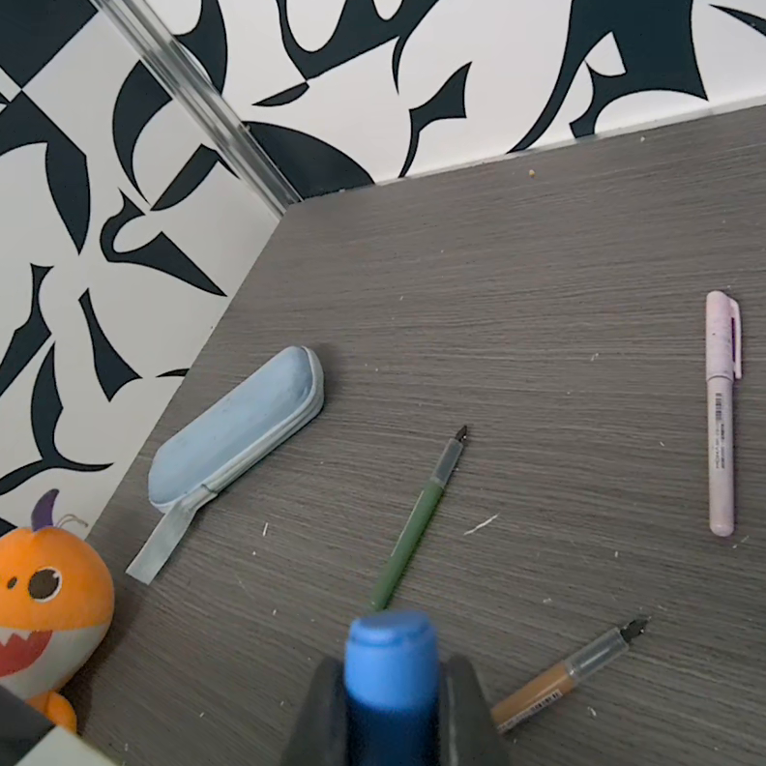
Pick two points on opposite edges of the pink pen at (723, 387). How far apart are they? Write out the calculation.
Actual size ≈ 13.6 cm
Endpoints: (723, 291), (723, 537)
Size in the image = 537 - 291 = 246 px
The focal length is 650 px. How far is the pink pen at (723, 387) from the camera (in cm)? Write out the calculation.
Depth = focal length * actual size / size in the image = 650 * 13.6 / 246 = 35.9 cm
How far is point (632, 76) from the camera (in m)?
0.544
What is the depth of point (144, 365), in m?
0.751
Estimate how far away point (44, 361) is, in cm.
67.5
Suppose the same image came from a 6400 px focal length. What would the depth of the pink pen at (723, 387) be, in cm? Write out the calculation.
Depth = focal length * actual size / size in the image = 6400 * 13.6 / 246 = 353.8 cm
